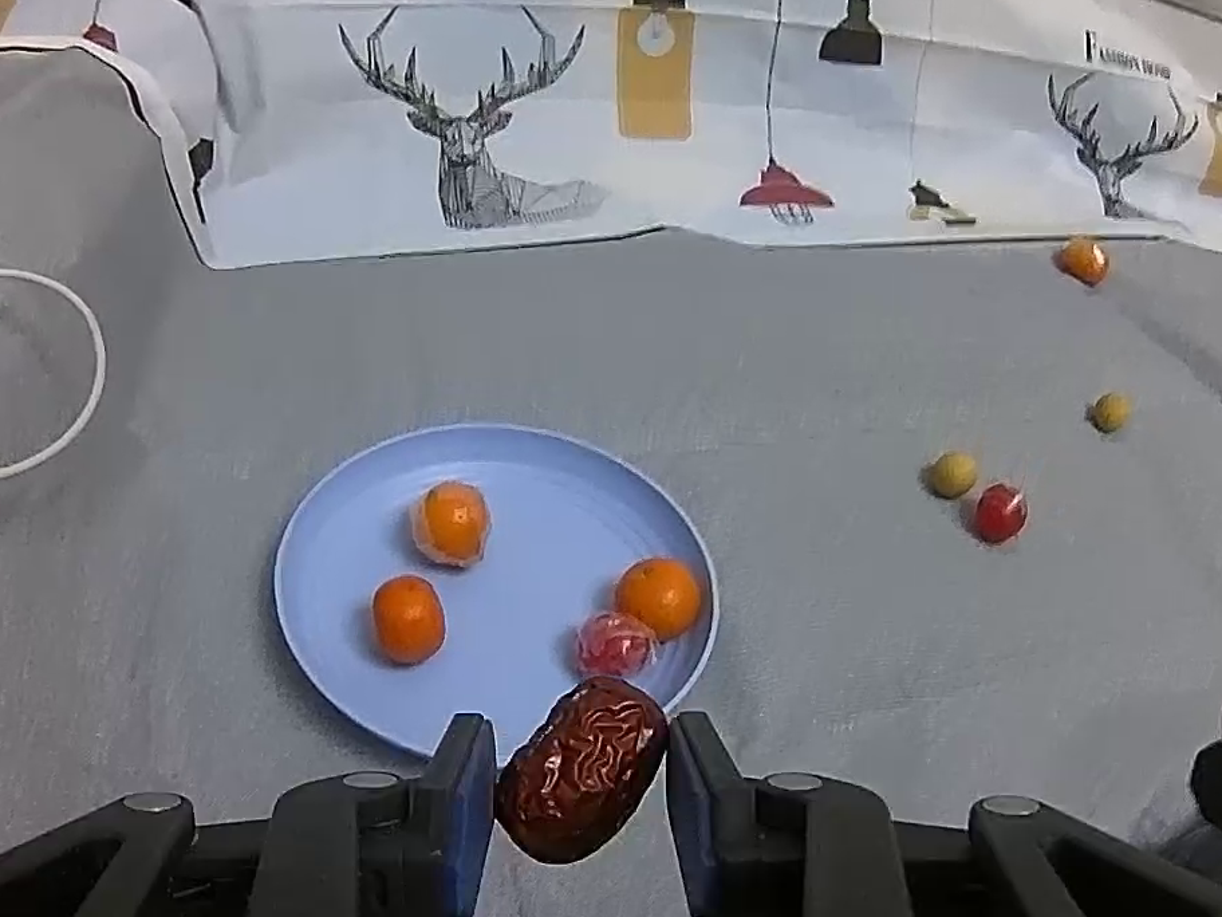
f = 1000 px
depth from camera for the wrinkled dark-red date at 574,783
around 13.2 centimetres
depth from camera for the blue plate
around 49.2 centimetres
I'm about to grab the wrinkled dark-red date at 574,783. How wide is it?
around 1.8 centimetres
